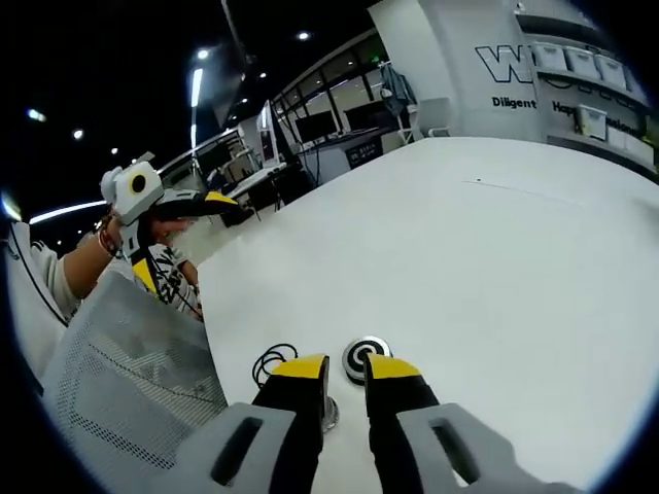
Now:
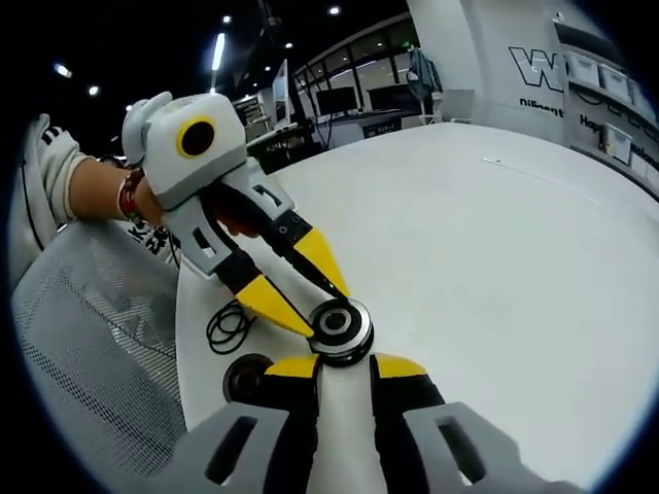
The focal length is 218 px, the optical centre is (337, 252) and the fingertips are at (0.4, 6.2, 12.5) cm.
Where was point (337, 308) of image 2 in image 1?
[364, 344]
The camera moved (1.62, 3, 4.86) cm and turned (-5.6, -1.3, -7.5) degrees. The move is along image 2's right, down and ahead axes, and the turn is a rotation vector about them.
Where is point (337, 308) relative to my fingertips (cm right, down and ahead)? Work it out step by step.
Match in image 1: (364, 344)
Lens distortion: too large to triangulate
Depth by eye: about 13.4 cm
Right of the camera = (x - centre x) * depth / focal length = (337 - 337) * 13.4 / 218 = 0.0 cm
Down from the camera = (y - centre y) * depth / focal length = (308 - 252) * 13.4 / 218 = 3.4 cm
From the fingertips = (right, down, depth) - fingertips = (0.0, 3.4, 13.4) - (0.4, 6.2, 12.5) = (-0.4, -2.8, 0.9) cm
Between the fingers? no
